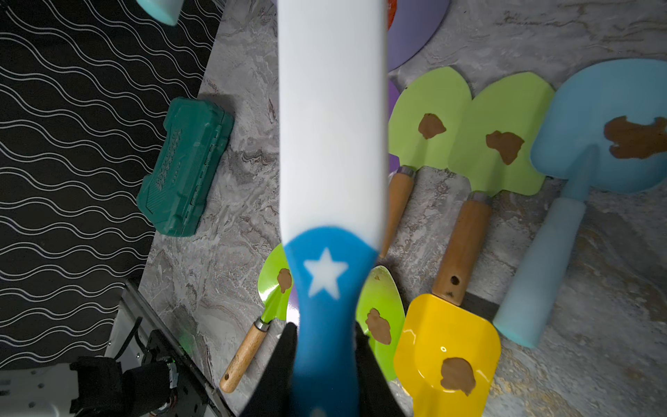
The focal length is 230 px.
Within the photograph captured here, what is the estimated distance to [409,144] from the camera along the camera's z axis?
0.247 metres

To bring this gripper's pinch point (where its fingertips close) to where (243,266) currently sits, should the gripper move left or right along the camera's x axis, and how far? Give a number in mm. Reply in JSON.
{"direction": "left", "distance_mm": 129}

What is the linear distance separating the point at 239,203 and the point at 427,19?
344 millimetres

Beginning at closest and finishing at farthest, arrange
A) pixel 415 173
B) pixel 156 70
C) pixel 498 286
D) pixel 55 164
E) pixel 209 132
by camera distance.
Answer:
pixel 498 286
pixel 415 173
pixel 209 132
pixel 55 164
pixel 156 70

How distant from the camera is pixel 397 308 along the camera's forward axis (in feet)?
0.717

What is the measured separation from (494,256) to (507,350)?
0.066m

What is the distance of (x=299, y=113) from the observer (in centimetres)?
6.4

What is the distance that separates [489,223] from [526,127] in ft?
0.269

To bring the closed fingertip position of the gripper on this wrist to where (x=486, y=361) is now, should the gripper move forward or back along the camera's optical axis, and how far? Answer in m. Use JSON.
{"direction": "forward", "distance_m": 0.077}

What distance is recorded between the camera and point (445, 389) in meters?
0.195

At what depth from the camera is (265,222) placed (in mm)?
354

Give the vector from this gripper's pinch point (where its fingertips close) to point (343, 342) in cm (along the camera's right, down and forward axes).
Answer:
(0.0, -1.5, -3.0)

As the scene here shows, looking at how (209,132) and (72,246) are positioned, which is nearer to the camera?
(209,132)

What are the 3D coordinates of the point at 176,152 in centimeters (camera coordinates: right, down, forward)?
(-28.0, -9.3, 44.6)

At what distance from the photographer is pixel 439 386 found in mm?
197

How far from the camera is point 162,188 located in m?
0.448

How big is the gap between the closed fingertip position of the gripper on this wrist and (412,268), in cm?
15.9

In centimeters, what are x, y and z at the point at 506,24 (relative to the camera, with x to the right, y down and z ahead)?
(17.8, -16.2, 22.5)

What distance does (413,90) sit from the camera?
249 millimetres

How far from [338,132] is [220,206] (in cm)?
41.1

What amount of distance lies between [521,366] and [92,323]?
78.5cm

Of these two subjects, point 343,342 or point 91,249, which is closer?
point 343,342

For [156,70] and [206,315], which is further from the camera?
[156,70]

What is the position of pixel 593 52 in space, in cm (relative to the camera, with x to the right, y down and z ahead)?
(21.7, -11.3, 18.6)

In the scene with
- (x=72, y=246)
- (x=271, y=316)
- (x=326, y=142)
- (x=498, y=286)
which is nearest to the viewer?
(x=326, y=142)

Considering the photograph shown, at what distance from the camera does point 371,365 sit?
0.074 meters
